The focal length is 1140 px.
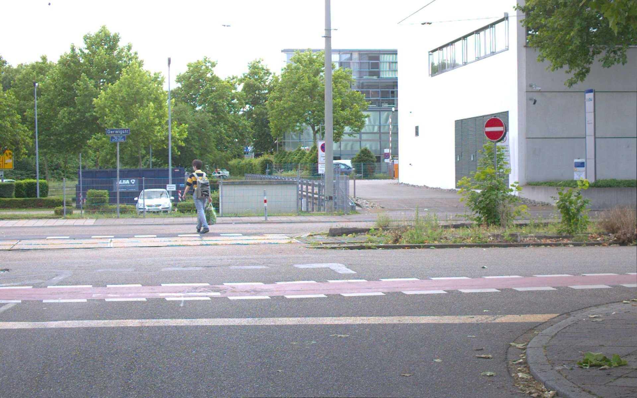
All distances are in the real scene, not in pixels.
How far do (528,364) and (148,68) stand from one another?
69.0 m

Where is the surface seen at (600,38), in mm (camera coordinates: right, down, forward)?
(9314, -5084, 37300)

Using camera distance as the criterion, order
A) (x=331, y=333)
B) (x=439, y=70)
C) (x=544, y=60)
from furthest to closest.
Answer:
(x=439, y=70) → (x=544, y=60) → (x=331, y=333)

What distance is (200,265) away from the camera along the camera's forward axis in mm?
17733

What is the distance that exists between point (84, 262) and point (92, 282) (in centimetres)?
323

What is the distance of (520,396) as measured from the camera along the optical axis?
797cm

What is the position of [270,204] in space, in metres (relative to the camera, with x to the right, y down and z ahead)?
(-1.72, 0.34, 42.61)

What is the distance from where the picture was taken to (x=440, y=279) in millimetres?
15328

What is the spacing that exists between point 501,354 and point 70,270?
918 centimetres

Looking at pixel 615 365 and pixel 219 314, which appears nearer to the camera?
pixel 615 365

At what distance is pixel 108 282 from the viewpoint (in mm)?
15269

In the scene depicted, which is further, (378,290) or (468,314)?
(378,290)

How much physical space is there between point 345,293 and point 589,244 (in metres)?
9.27

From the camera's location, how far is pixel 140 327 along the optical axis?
10.9 m

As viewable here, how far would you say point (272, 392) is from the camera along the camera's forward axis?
784 centimetres

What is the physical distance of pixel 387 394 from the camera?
25.7ft

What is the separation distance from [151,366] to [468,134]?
4739 cm

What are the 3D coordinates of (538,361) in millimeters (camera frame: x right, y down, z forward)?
(1798, 1340, 9214)

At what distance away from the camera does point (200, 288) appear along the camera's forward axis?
14.4 meters

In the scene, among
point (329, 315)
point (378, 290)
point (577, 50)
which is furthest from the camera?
point (577, 50)

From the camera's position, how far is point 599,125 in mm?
39770

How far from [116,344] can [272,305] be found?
10.4 ft

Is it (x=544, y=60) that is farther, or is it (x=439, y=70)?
(x=439, y=70)
